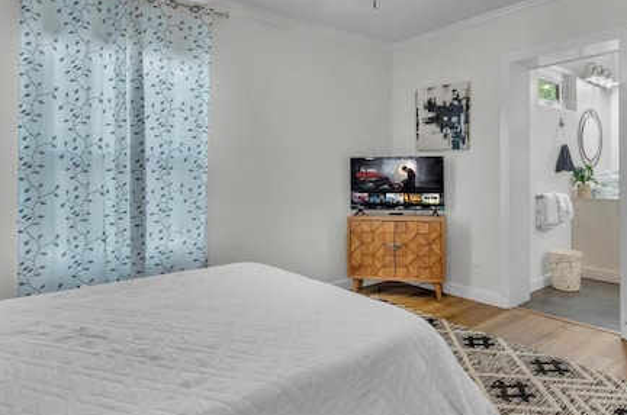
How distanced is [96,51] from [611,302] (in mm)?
4412

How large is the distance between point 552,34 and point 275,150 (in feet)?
7.86

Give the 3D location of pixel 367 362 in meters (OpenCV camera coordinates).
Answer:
(0.16, 0.43, 1.25)

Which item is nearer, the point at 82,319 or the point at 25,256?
the point at 82,319

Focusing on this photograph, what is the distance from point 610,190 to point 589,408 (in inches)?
148

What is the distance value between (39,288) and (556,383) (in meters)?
2.91

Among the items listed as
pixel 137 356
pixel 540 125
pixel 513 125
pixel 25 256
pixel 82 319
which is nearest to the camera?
pixel 137 356

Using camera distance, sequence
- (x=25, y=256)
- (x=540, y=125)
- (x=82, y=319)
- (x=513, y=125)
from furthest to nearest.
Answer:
(x=540, y=125), (x=513, y=125), (x=25, y=256), (x=82, y=319)

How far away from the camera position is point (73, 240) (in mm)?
2808

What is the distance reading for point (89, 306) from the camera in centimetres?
181

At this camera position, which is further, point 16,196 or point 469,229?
point 469,229

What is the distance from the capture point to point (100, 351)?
1.37 metres

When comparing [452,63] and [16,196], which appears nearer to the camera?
[16,196]

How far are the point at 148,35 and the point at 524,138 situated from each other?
302 centimetres

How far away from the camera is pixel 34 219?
8.86 feet

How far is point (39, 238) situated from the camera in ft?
8.95

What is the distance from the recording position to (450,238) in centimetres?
402

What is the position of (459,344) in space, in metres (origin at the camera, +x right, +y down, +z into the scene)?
(0.96, 0.89, 2.81)

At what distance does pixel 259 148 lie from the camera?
365cm

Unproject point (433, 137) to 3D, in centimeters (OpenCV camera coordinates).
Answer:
(116, -68, 405)

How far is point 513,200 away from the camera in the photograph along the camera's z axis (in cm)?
349

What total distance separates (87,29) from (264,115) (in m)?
1.35

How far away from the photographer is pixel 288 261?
12.7 ft
